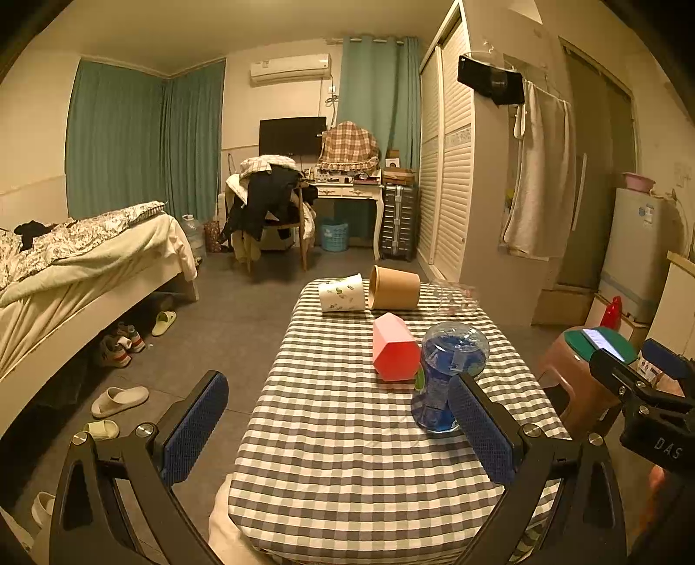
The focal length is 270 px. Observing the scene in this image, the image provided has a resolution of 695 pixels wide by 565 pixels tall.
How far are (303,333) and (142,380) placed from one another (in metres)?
1.00

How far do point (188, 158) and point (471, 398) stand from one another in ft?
12.31

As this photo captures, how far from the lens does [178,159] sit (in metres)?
2.71

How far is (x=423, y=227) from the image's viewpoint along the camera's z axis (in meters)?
2.35

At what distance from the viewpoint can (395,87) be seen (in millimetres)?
2111

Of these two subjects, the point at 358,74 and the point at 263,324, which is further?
the point at 358,74

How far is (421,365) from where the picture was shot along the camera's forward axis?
10.02 inches

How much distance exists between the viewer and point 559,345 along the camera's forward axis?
50.2 centimetres

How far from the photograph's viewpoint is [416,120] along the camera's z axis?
2.23 metres

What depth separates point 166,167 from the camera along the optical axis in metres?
2.73

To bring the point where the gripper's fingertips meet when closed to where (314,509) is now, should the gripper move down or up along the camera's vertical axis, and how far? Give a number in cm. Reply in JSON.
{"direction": "down", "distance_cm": 14.7}

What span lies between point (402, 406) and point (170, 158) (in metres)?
3.87

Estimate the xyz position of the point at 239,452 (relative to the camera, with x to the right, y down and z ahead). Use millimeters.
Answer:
(-100, 159, 229)

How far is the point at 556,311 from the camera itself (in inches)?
53.93

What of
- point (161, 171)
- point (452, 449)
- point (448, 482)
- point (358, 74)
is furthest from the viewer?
point (161, 171)

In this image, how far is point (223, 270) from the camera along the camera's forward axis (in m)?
2.21

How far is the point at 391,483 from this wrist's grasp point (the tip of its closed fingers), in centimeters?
16.1

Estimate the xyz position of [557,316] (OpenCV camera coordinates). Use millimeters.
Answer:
(1517, 128, 1385)

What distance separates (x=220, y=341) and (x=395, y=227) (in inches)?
70.80

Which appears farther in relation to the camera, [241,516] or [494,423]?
[241,516]

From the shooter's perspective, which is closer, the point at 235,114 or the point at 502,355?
the point at 502,355

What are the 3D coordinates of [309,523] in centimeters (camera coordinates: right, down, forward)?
(-2.3, 18.8, 16.4)

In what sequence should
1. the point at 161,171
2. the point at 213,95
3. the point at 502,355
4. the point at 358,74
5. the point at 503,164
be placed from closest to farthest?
1. the point at 502,355
2. the point at 503,164
3. the point at 358,74
4. the point at 213,95
5. the point at 161,171

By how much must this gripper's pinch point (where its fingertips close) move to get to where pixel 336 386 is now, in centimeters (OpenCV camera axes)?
(-0.1, 7.8, 19.8)

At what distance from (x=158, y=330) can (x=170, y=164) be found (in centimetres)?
273.8

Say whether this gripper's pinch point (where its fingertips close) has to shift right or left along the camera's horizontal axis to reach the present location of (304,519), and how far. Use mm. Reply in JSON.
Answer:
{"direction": "left", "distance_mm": 27}

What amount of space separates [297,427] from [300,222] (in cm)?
185.7
